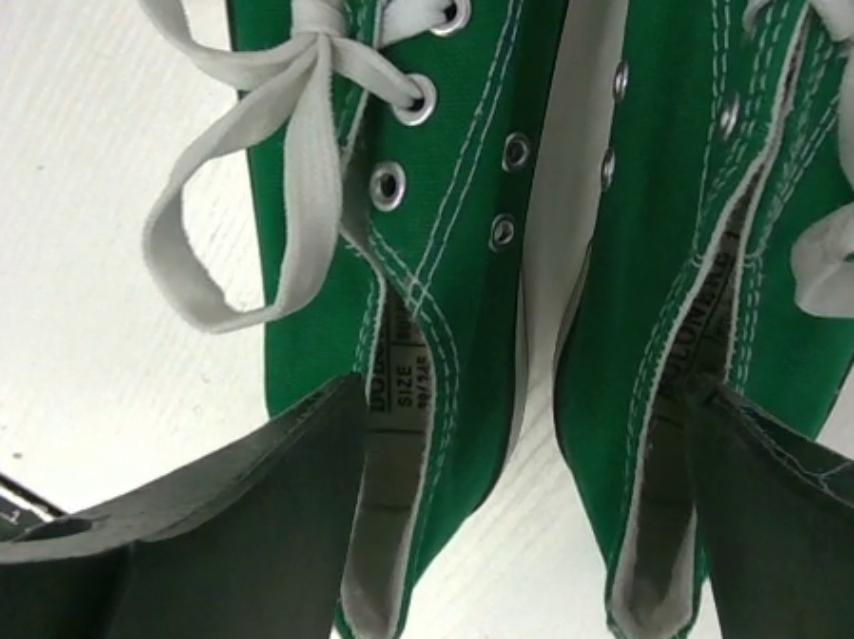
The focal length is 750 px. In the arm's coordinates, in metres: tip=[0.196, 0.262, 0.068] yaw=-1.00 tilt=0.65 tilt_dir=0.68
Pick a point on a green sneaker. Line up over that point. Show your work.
Green sneaker: pixel (818, 90)
Spot straight below the gripper: (541, 311)
Error right in the picture ≈ 0.048 m
Error up in the picture ≈ 0.057 m
Picture right, in the arm's axes = (cos(yaw), sin(yaw)) = (cos(-1.00), sin(-1.00)) = (0.540, -0.841)
Picture up, in the arm's axes = (-sin(yaw), cos(yaw)) = (0.841, 0.540)
Move = error right * picture right + error up * picture up = 0.048 * (0.540, -0.841) + 0.057 * (0.841, 0.540) = (0.074, -0.010) m
Target = tip + move = (0.196, 0.262) + (0.074, -0.010) = (0.270, 0.252) m
Length of the move = sqrt(0.074^2 + (-0.010)^2) = 0.075 m
Lined up before the move (within 0.02 m)? 0.075 >= 0.02, so no
